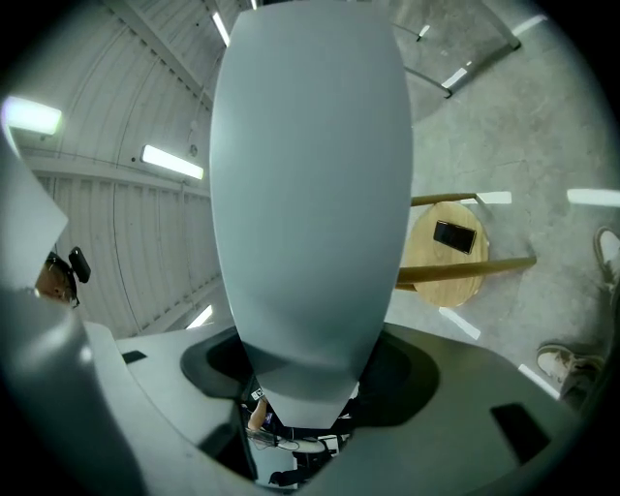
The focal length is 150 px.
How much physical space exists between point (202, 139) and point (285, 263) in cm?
341.6

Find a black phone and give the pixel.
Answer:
(453, 236)

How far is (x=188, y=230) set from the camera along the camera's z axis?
2.07m

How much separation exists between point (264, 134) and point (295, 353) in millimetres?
98

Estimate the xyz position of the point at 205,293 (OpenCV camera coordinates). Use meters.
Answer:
(-1.983, 0.881, 2.381)

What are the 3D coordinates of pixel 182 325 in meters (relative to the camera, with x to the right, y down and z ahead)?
(-2.017, 1.239, 1.717)

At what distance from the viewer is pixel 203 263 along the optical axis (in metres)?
2.52

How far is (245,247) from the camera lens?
0.05m

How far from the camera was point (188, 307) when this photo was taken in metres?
1.89

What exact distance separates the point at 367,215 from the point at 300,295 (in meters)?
0.04

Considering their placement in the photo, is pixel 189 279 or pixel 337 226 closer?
pixel 337 226

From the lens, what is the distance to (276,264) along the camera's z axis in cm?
5.3

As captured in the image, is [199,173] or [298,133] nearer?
[298,133]

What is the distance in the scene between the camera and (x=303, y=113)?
0.151ft

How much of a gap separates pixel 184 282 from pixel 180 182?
160.0 cm

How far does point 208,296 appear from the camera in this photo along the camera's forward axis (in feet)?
8.26

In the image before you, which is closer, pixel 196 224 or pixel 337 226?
pixel 337 226

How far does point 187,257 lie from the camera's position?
2.08m
